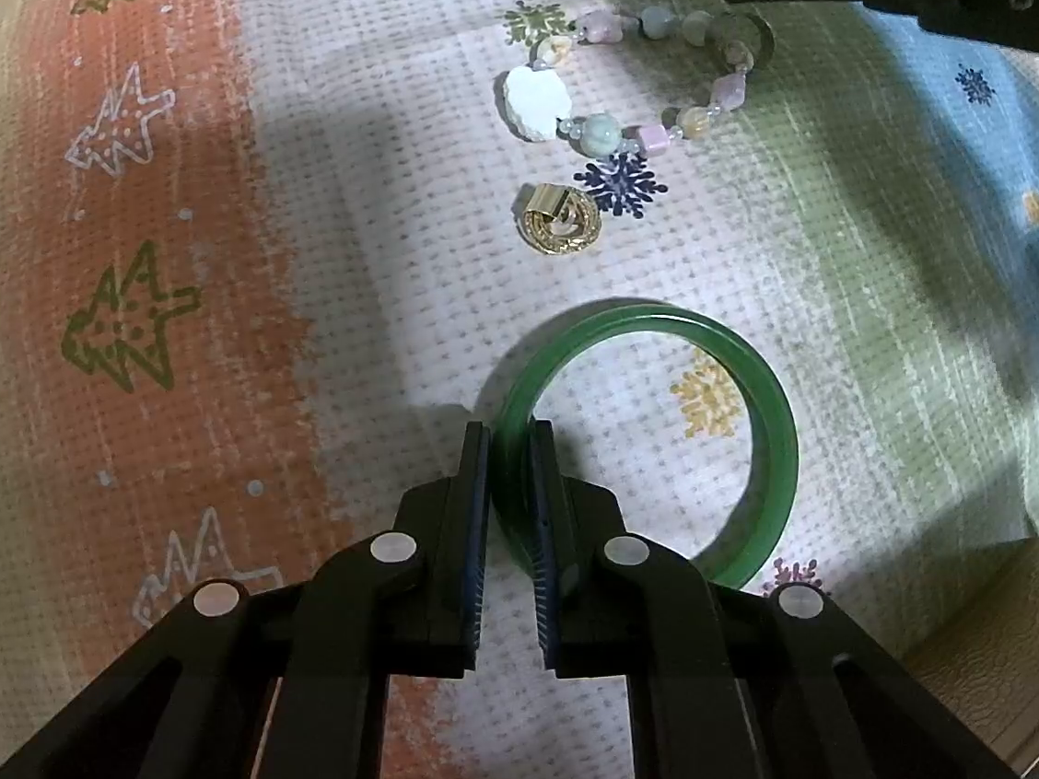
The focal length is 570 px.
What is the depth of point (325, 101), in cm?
14.3
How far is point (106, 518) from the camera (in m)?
0.106
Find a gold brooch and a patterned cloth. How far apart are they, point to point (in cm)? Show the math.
Gold brooch: pixel (553, 205), depth ≈ 14.0 cm
Patterned cloth: pixel (144, 235), depth ≈ 12.8 cm
Difference in the image plane ≈ 10.8 cm
Depth difference = 14.0 - 12.8 = 1.2 cm
Straight-line distance = sqrt(difference in the image plane^2 + depth difference^2) = sqrt(10.8^2 + 1.2^2) = 10.9 cm
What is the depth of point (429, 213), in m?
0.136
